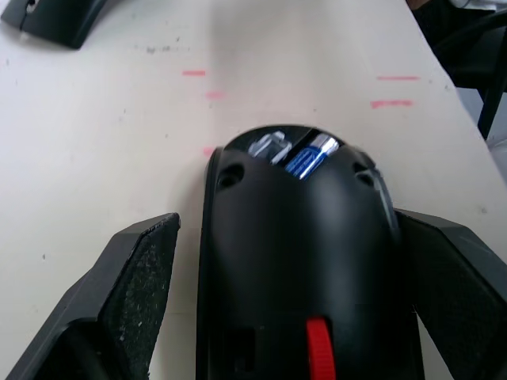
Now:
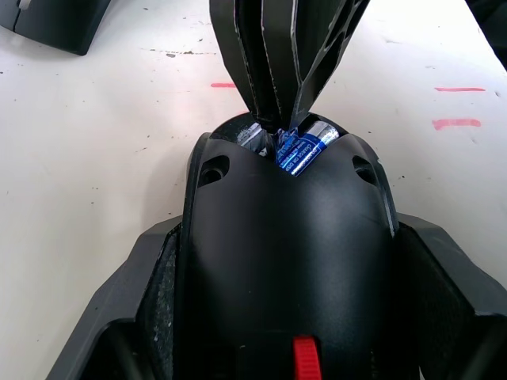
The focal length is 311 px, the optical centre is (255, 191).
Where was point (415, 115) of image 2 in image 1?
[356, 96]
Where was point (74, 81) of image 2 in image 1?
[68, 70]
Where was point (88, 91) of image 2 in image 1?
[79, 77]
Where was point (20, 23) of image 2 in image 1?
[26, 22]
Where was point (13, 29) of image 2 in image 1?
[20, 27]
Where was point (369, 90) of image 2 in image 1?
[318, 77]
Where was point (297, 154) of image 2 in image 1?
moved
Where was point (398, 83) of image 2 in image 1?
[344, 72]
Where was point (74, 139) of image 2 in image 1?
[65, 114]
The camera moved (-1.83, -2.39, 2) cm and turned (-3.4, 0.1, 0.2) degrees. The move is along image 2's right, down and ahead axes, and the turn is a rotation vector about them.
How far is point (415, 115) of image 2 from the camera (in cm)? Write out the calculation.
Same point in image 1: (356, 96)
Lens distortion: small
Without the rotation = (356, 96) rotated by (3.4, -0.1, -0.2) degrees = (357, 75)
Shift in x = 357 − 415 = -58 px
Pixels from centre = 357 − 255 = 102 px
Depth = (focal length × move right − pixels from centre × move ahead) / shift = (311 × (-1.83) − 102 × 2) / (-58) = (-569.13 − 204) / (-58) = -773.13 / (-58) = 13.3 cm
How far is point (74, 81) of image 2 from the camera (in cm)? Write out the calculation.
Same point in image 1: (68, 70)
Lens distortion: too large to triangulate
Depth ≈ 13.4 cm
